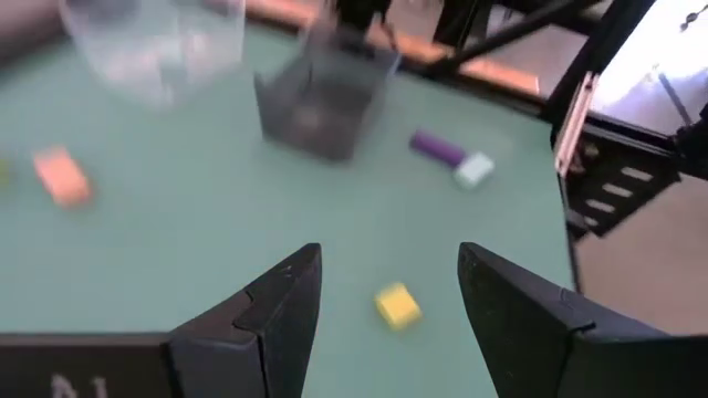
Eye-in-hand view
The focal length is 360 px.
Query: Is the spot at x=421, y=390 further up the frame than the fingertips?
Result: no
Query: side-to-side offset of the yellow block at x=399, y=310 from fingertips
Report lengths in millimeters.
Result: right 28
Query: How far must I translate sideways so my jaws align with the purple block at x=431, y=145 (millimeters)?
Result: right 90
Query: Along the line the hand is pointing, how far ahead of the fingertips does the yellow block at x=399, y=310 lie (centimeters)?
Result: 17.4
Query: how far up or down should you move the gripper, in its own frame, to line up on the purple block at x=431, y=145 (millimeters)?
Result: down 38
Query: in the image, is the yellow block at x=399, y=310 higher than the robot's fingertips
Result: no
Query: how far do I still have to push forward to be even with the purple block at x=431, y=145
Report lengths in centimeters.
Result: 38.6
